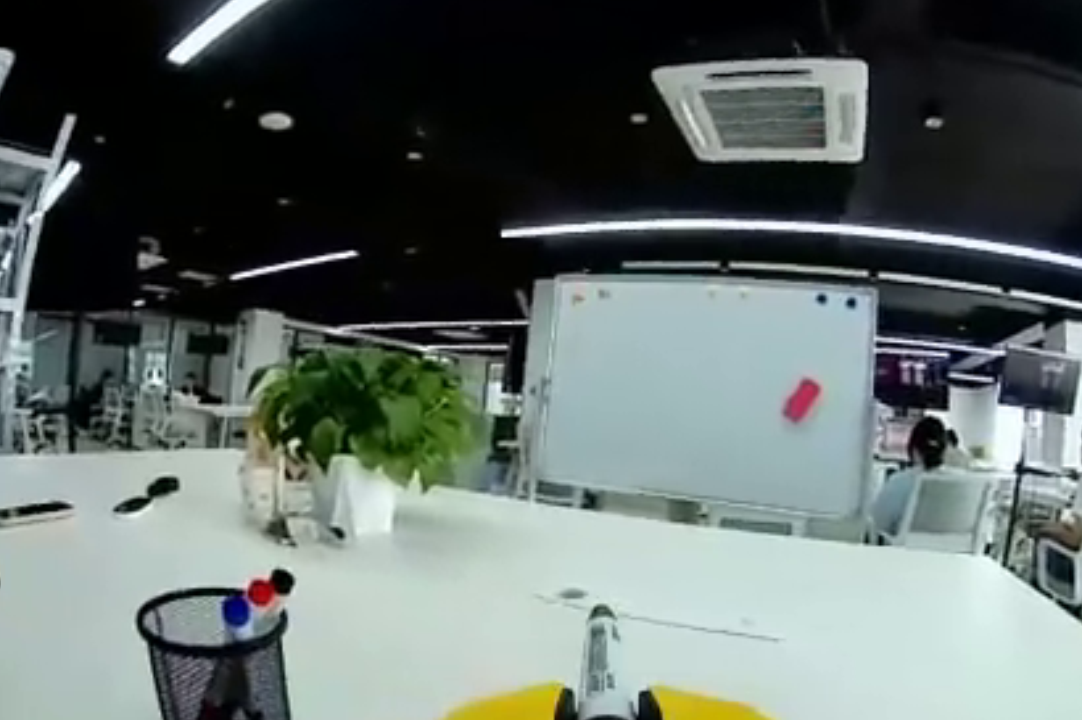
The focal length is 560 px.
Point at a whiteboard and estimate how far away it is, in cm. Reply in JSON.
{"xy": [676, 373], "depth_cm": 145.6}
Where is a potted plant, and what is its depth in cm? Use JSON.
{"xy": [376, 420], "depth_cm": 75.9}
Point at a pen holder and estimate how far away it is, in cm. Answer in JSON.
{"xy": [222, 702], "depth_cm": 20.8}
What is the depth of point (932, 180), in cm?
281.9
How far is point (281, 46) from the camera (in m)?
2.03
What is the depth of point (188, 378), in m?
4.77
